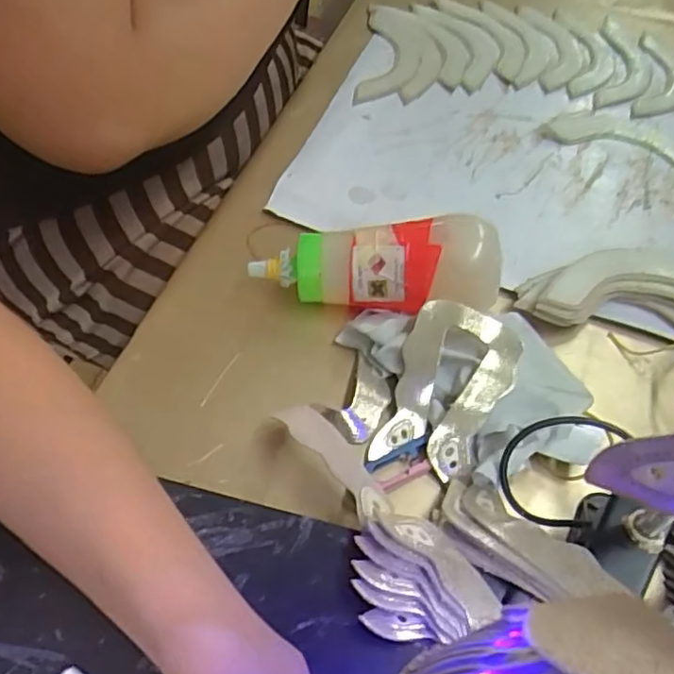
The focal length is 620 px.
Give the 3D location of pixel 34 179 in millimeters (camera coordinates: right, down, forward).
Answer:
(-235, -122, 485)

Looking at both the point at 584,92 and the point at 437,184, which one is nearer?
the point at 437,184

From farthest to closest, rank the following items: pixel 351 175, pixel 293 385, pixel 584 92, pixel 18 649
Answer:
pixel 584 92, pixel 351 175, pixel 293 385, pixel 18 649

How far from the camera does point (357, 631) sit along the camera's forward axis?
0.280 metres

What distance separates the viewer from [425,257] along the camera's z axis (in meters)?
0.378

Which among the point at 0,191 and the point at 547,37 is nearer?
the point at 0,191

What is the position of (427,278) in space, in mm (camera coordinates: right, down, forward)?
(56, -36, 384)

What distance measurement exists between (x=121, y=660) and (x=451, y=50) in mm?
584

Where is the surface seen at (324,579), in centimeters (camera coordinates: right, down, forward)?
(-0.6, 11.3, 29.2)

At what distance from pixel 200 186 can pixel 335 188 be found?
0.133 m

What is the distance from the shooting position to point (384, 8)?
64.0 centimetres

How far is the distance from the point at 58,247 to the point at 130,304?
71 mm

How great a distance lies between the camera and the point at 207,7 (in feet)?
1.348

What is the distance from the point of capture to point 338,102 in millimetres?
547

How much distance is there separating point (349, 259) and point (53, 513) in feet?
0.738

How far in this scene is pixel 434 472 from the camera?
351mm

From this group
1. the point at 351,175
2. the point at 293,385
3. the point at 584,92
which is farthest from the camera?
the point at 584,92

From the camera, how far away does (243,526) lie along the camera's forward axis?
304 mm

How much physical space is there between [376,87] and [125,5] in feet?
0.888

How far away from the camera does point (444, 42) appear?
62.6 cm

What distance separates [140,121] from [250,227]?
0.373 ft

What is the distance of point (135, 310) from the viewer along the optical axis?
53.0 cm
